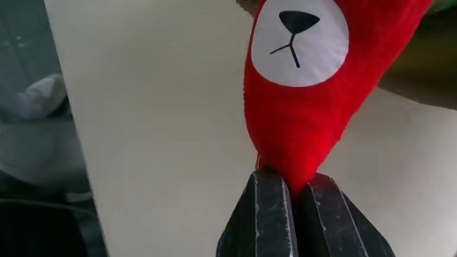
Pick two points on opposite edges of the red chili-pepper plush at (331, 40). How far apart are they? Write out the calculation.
Physical size ≈ 3.6 cm
Edges: (259, 8), (388, 65)
Apparent size = √((388 − 259)² + (65 − 8)²) = 141 px
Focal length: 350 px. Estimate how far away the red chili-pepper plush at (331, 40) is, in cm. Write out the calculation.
Depth = focal length × physical size / apparent size = 350 × 3.6 / 141 = 8.9 cm
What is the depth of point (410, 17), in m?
0.083
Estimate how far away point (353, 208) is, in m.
0.073
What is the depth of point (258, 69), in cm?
8.9
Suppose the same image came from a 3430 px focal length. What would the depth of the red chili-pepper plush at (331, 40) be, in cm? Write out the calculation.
Depth = focal length × physical size / apparent size = 3430 × 3.6 / 141 = 87.6 cm
